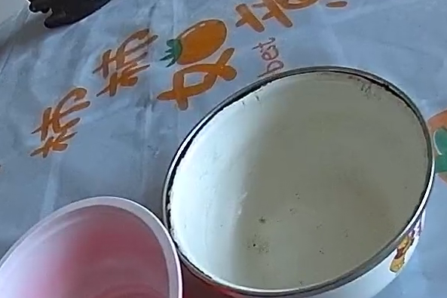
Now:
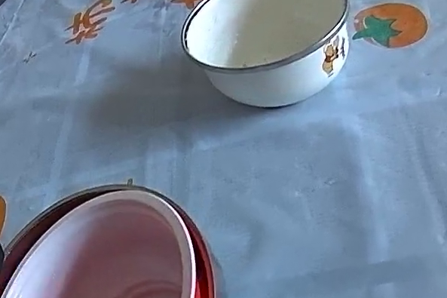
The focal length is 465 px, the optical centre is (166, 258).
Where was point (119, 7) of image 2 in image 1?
[95, 102]
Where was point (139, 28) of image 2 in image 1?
[118, 138]
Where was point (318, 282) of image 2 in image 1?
out of view
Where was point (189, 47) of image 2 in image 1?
[174, 225]
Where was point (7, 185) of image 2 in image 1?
out of view
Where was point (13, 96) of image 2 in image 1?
out of view
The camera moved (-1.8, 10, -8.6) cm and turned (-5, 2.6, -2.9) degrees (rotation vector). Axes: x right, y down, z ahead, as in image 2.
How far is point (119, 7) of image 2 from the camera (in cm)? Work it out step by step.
Match in image 1: (95, 102)
Lens distortion: too large to triangulate
Depth ≈ 43.0 cm
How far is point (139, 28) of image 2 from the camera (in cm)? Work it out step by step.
Match in image 1: (118, 138)
Lens distortion: too large to triangulate
Depth ≈ 39.0 cm
